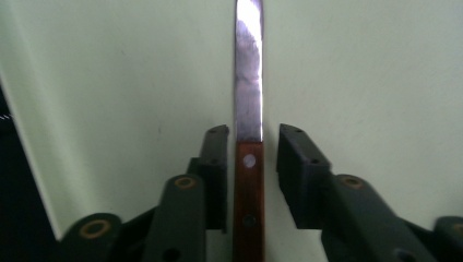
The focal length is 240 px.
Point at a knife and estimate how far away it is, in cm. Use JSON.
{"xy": [248, 209], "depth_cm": 9.4}
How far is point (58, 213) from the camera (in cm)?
12.4
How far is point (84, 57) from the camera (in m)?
0.132
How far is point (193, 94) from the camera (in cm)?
12.8
